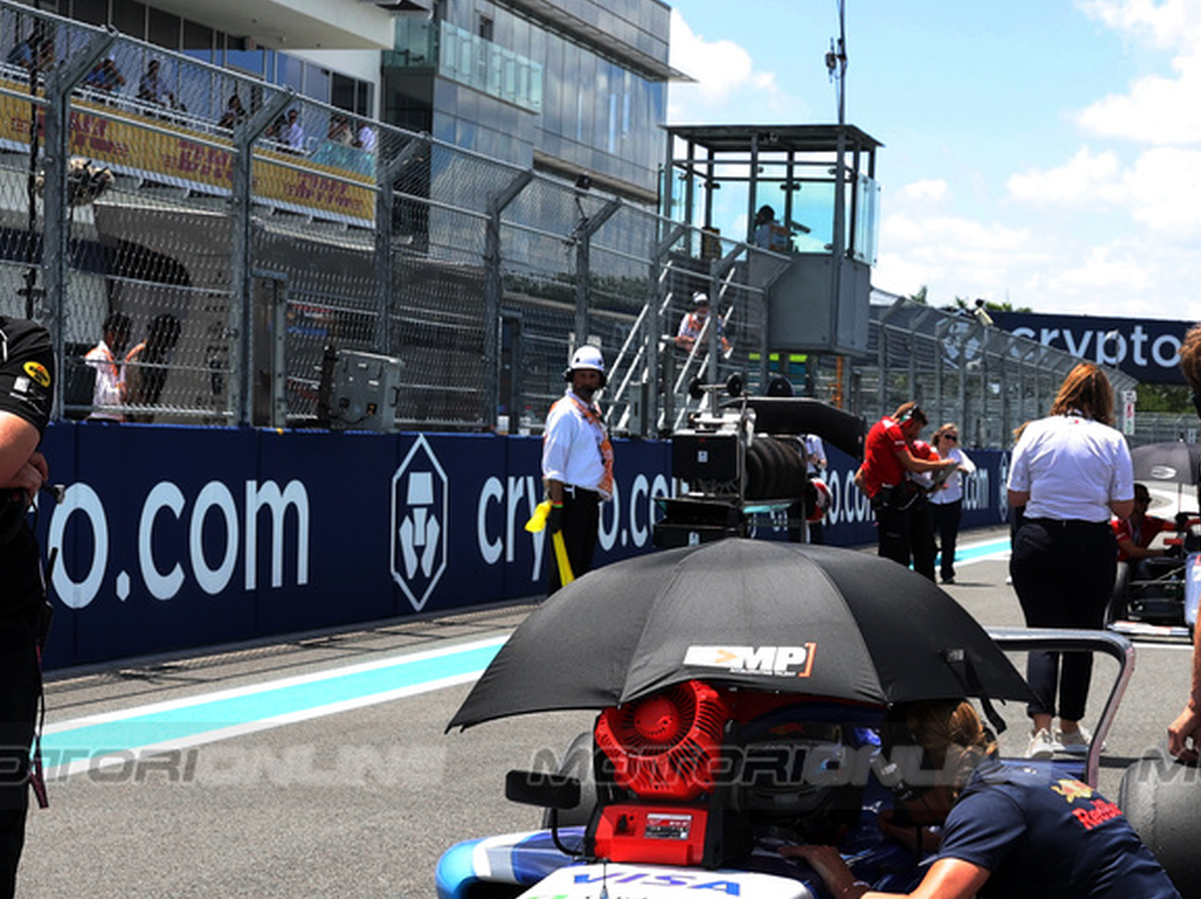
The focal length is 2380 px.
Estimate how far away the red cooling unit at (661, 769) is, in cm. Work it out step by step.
Edges: (686, 681), (686, 865)
Actual span ≈ 34.0 cm
Span in pixels = 865 − 681 = 184 px
Depth = focal length × actual span / span in pixels = 2380 × 34.0 / 184 = 439.8 cm
